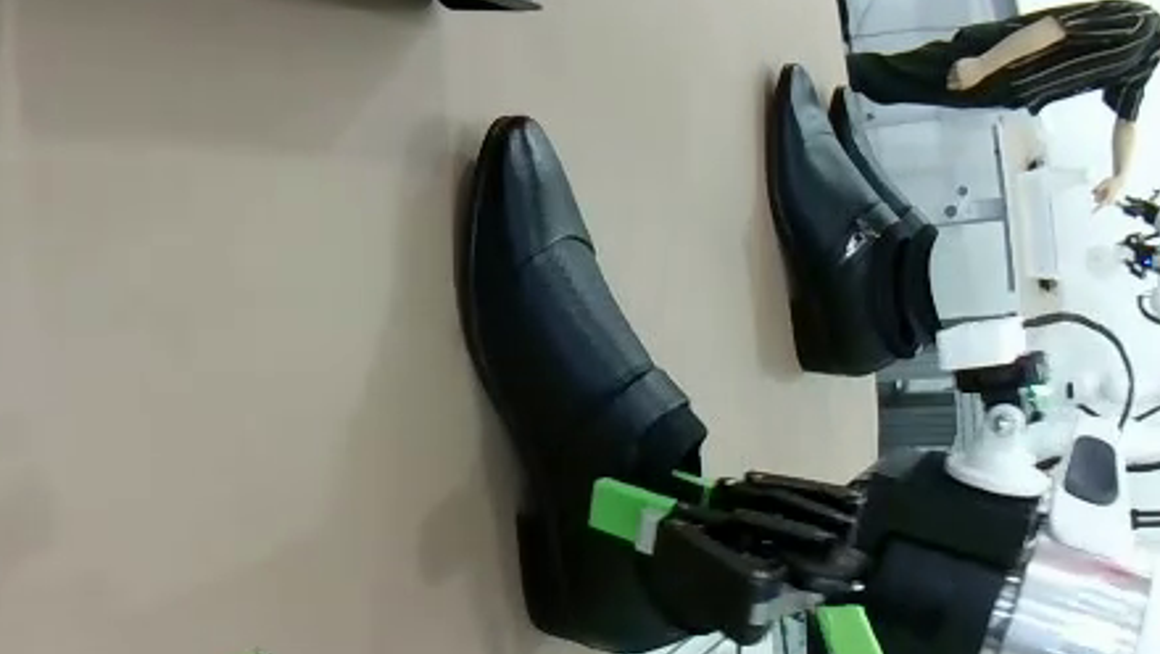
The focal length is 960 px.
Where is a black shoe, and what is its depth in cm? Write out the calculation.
Location: (586, 404)
Endpoints: (524, 120), (645, 647)
Span in pixels = sqrt((645 - 524)**2 + (647 - 120)**2) = 541 px
True span ~ 26.0 cm
Distance = focal length * true span / span in pixels = 960 * 26.0 / 541 = 46.1 cm
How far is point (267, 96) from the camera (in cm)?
36.1
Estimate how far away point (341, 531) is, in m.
0.392
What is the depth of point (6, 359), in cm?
27.4
